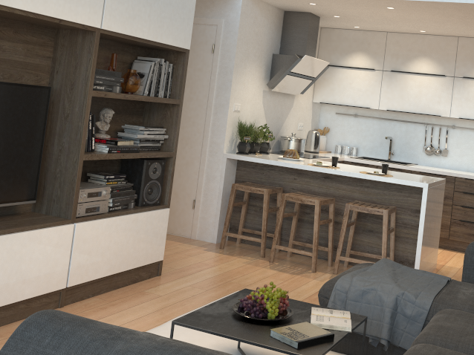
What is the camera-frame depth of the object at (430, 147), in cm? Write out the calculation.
Edge pixels: (431, 126), (431, 155)
Real size parallel to the image plane ≈ 35.2 cm
Size in the image = 155 − 126 = 29 px
Focal length ≈ 660 px
Depth = focal length × real size ÷ size in the image = 660 × 35.2 ÷ 29 = 801.1 cm
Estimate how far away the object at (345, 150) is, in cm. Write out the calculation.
Edge pixels: (334, 150), (357, 152)
Real size parallel to the image plane ≈ 29.1 cm
Size in the image = √((357 − 334)² + (152 − 150)²) = 23 px
Depth = focal length × real size ÷ size in the image = 660 × 29.1 ÷ 23 = 835.0 cm
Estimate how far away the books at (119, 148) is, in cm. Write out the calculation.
Edge pixels: (95, 147), (138, 150)
Real size parallel to the image plane ≈ 29.5 cm
Size in the image = √((138 − 95)² + (150 − 147)²) = 43 px
Depth = focal length × real size ÷ size in the image = 660 × 29.5 ÷ 43 = 452.8 cm
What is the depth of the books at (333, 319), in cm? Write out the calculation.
Edge pixels: (310, 316), (351, 321)
Real size parallel to the image plane ≈ 19.9 cm
Size in the image = √((351 − 310)² + (321 − 316)²) = 41 px
Depth = focal length × real size ÷ size in the image = 660 × 19.9 ÷ 41 = 320.3 cm
